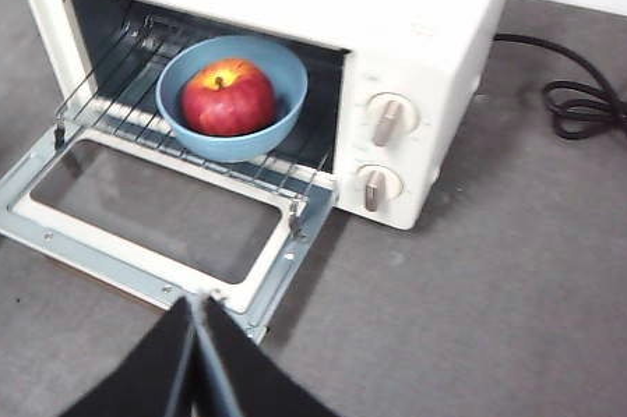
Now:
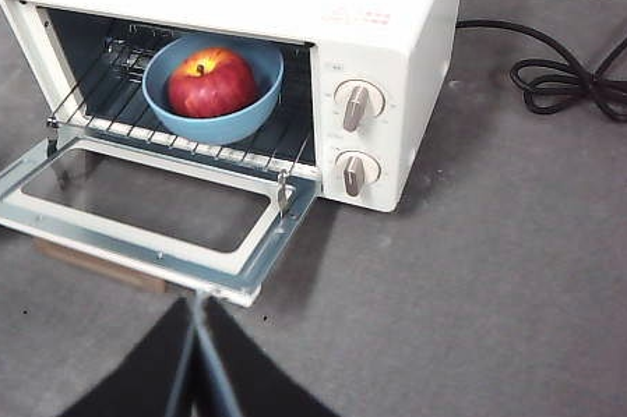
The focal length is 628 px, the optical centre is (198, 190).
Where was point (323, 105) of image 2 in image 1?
[351, 115]
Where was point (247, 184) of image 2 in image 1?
[259, 193]
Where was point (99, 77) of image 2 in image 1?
[116, 64]
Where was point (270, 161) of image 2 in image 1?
[291, 168]
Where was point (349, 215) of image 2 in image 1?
[362, 227]
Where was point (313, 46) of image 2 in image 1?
[349, 53]
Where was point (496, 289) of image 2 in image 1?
[509, 320]
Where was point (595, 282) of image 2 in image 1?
[611, 322]
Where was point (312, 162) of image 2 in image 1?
[330, 170]
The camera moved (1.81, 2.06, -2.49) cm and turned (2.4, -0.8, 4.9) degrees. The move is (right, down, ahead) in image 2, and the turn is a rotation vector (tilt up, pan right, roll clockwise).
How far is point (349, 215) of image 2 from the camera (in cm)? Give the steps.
Match in image 1: (362, 227)
Lens distortion: small
Without the rotation = (362, 227) rotated by (-2.4, 0.8, -4.9) degrees = (376, 239)
Parallax in x = 376 - 349 = 27 px
Pixels from centre = 376 - 198 = 178 px
Depth = (focal length × move right - pixels from centre × move ahead) / parallax = (628 × 1.81 - 178 × (-2.49)) / 27 = (1136.68 - (-443.22)) / 27 = 1579.9 / 27 = 58.5 cm
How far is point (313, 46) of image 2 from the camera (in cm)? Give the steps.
Match in image 1: (349, 53)
Lens distortion: small
Without the rotation = (349, 53) rotated by (-2.4, 0.8, -4.9) degrees = (346, 67)
Parallax in x = 346 - 313 = 33 px
Pixels from centre = 346 - 198 = 148 px
Depth = (focal length × move right - pixels from centre × move ahead) / parallax = (628 × 1.81 - 148 × (-2.49)) / 33 = (1136.68 - (-368.52)) / 33 = 1505.2 / 33 = 45.6 cm
